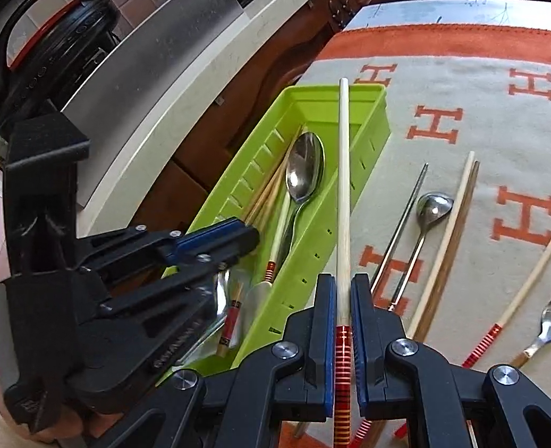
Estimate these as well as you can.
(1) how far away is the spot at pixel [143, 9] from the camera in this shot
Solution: 72.8 centimeters.
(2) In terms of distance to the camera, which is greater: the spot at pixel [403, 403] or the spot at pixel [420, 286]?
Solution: The spot at pixel [420, 286].
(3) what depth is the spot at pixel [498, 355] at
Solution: 14.7 centimeters.
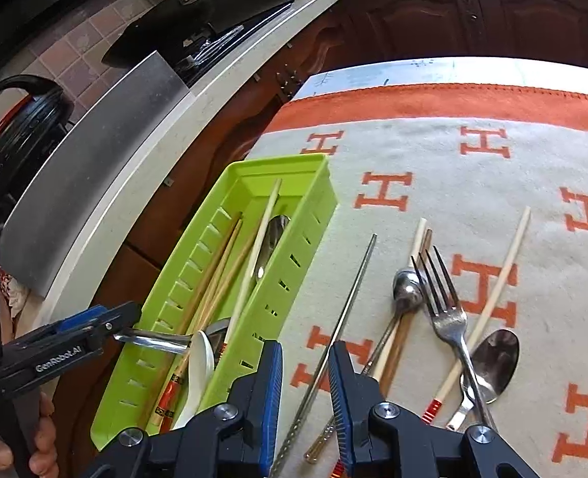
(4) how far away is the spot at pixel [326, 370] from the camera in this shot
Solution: 19.0 centimeters.
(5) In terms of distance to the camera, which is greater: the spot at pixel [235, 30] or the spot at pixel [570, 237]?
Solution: The spot at pixel [235, 30].
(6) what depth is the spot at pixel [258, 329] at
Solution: 20.2 centimeters.
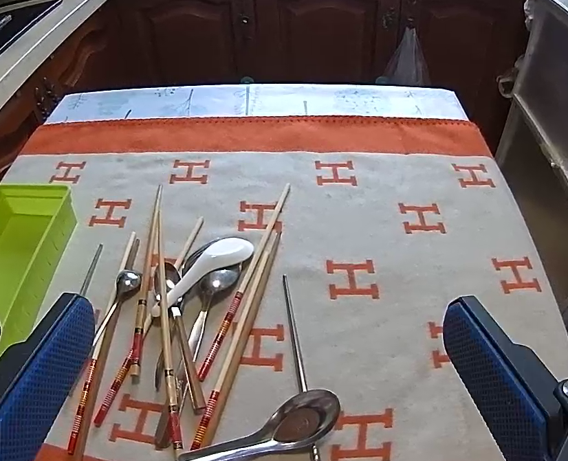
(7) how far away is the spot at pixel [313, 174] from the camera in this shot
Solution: 49.7 centimeters.
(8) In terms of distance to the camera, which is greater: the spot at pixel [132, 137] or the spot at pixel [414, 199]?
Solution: The spot at pixel [132, 137].
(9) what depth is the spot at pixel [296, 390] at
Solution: 33.0 centimeters.
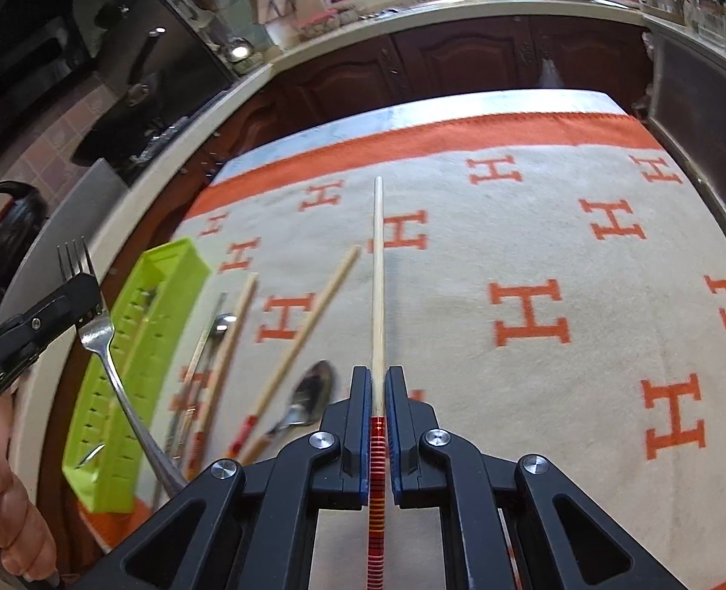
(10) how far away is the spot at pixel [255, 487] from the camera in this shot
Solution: 6.5 centimeters.
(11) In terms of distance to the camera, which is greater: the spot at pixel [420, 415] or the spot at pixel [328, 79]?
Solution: The spot at pixel [328, 79].
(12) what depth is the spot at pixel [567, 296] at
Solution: 16.7 centimeters.
